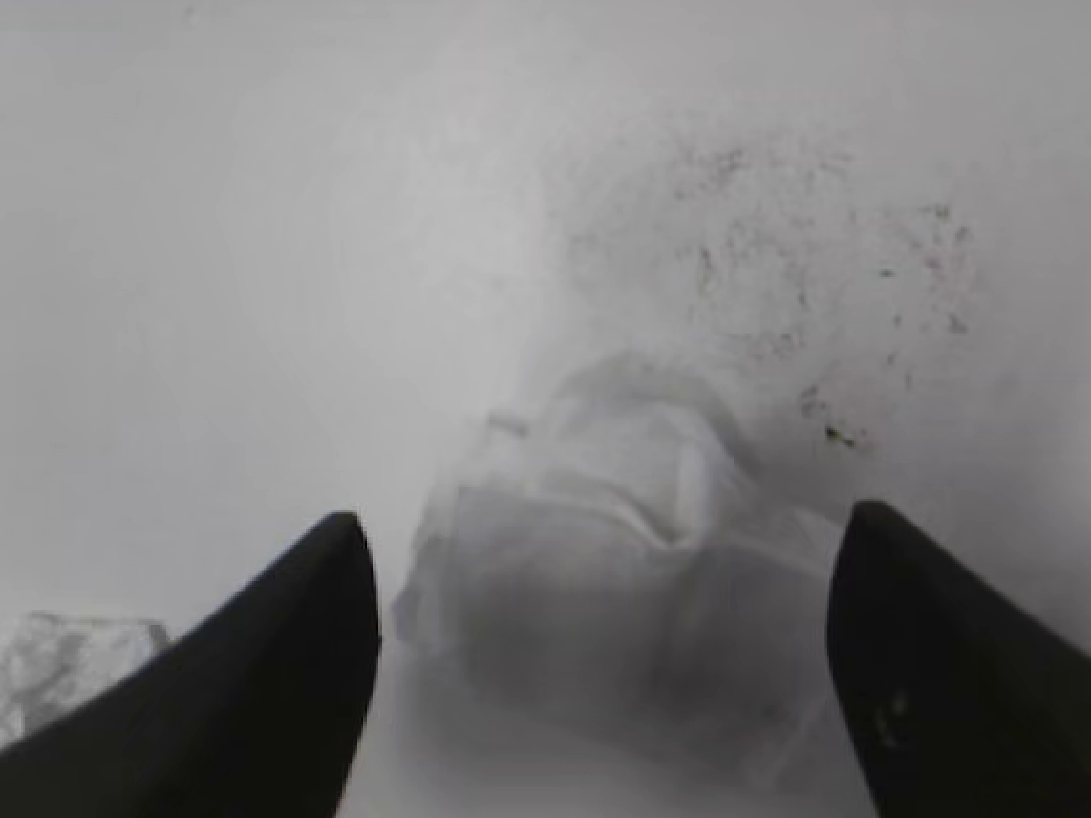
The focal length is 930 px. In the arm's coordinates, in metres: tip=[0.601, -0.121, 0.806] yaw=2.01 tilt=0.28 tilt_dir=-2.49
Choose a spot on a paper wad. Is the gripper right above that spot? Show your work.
Paper wad: at (621, 543)
Where the gripper would land: (610, 559)
Offset right in the picture ≈ 0.001 m
Offset up in the picture ≈ 0.003 m
Picture right, in the arm's axes = (cos(yaw), sin(yaw)) = (cos(2.01), sin(2.01)) = (-0.425, 0.905)
Picture up, in the arm's axes = (-sin(yaw), cos(yaw)) = (-0.905, -0.425)
Move = offset right × picture right + offset up × picture up = 0.001 × (-0.425, 0.905) + 0.003 × (-0.905, -0.425) = (-0.003, 0.000) m
New position = tip + move = (0.601, -0.121) + (-0.003, 0.000) = (0.598, -0.121) m
Length of the move = √((-0.003)² + 0.000²) = 0.003 m
Lined up (within 0.02 m)? 0.003 < 0.02, so yes
